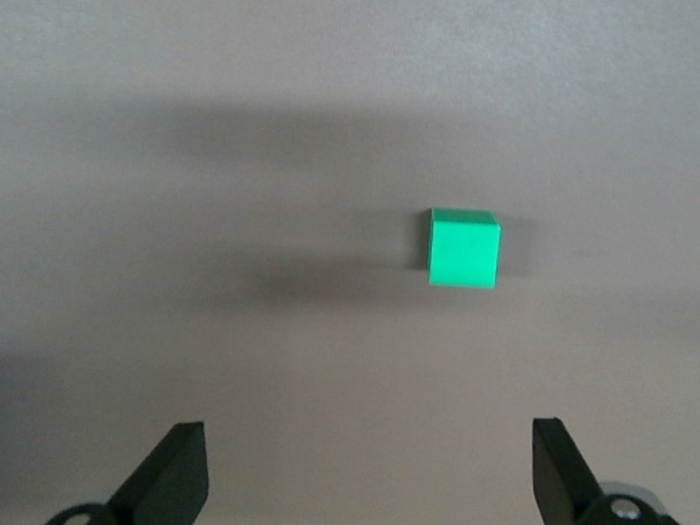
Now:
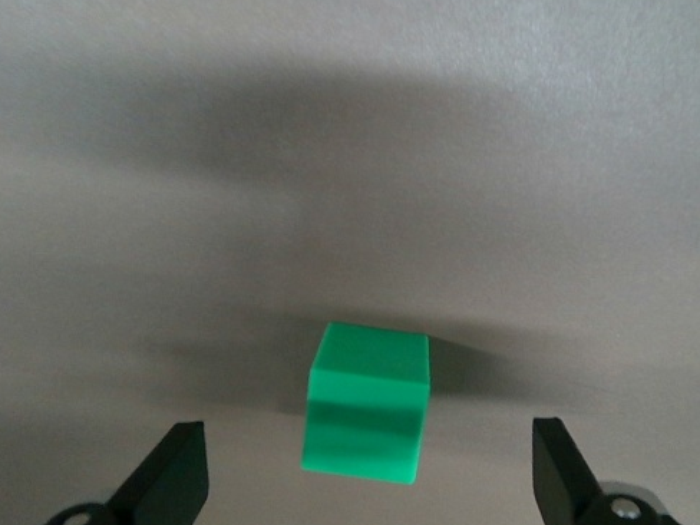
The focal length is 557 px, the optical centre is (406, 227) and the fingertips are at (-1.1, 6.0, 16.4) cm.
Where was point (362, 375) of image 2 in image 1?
[466, 223]
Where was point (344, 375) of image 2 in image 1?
[451, 223]
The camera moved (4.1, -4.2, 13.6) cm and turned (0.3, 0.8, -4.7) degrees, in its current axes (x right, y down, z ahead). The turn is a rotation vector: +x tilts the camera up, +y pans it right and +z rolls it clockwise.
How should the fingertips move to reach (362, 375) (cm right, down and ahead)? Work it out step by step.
Match in image 1: (466, 223)
Lens distortion: small
Corrected for the turn = (466, 223) rotated by (-0.3, -0.8, 4.7) degrees = (458, 231)
Parallax in y = 231 - 375 = -144 px
Pixels from centre = 231 - 227 = 4 px
Depth = (focal length × move down - pixels from centre × move ahead) / parallax = (557 × (-4.2) - 4 × 13.6) / (-144) = (-2339.4 - 54.4) / (-144) = -2393.8 / (-144) = 16.6 cm
Right of the camera = (x - centre x) × depth / focal length = (362 - 406) × 16.6 / 557 = -1.3 cm
Down from the camera = (y - centre y) × depth / focal length = (375 - 227) × 16.6 / 557 = 4.4 cm
From the fingertips = (right, down, depth) - fingertips = (-1.3, 4.4, 16.6) - (-1.1, 6.0, 16.4) = (-0.2, -1.6, 0.2) cm
Between the fingers? maybe
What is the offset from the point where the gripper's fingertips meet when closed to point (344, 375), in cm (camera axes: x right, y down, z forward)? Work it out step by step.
Match in image 1: (451, 223)
Lens distortion: small
Corrected for the turn = (451, 223) rotated by (-0.3, -0.8, 4.7) degrees = (443, 229)
Parallax in y = 229 - 375 = -146 px
Pixels from centre = 229 - 227 = 2 px
Depth = (focal length × move down - pixels from centre × move ahead) / parallax = (557 × (-4.2) - 2 × 13.6) / (-146) = (-2339.4 - 27.2) / (-146) = -2366.6 / (-146) = 16.2 cm
Right of the camera = (x - centre x) × depth / focal length = (344 - 406) × 16.2 / 557 = -1.8 cm
Down from the camera = (y - centre y) × depth / focal length = (375 - 227) × 16.2 / 557 = 4.3 cm
From the fingertips = (right, down, depth) - fingertips = (-1.8, 4.3, 16.2) - (-1.1, 6.0, 16.4) = (-0.7, -1.7, -0.2) cm
Between the fingers? maybe
